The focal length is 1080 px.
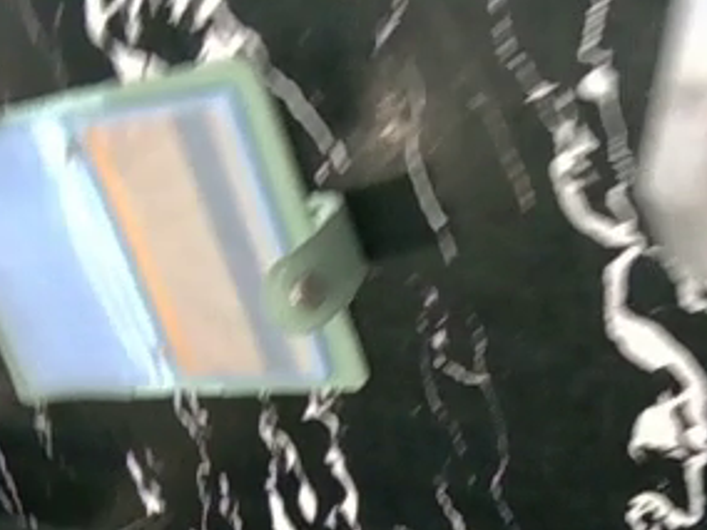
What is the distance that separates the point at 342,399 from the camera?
34.9 centimetres

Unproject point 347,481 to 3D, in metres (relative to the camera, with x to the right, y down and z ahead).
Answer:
(-0.001, 0.074, 0.365)

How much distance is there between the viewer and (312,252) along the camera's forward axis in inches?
11.97

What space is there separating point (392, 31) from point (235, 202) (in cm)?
7.4

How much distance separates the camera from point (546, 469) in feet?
1.04

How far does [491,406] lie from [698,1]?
17.8cm

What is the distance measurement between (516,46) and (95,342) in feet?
0.64

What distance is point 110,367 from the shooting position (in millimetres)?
392

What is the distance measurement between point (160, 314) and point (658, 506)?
171mm

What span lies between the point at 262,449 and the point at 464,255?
0.12m

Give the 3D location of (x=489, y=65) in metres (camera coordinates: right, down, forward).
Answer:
(0.035, -0.049, 0.273)

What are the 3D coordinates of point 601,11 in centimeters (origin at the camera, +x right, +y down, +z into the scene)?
(5.8, -5.8, 25.2)

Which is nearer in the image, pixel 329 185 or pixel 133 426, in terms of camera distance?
pixel 329 185

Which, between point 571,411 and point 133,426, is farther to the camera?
point 133,426

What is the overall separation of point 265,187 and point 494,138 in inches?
2.90

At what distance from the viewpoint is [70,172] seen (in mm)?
359

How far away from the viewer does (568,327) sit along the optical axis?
0.959 feet

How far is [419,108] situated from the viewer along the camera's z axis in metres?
0.29

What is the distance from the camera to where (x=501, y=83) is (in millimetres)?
273

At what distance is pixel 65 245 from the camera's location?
375mm
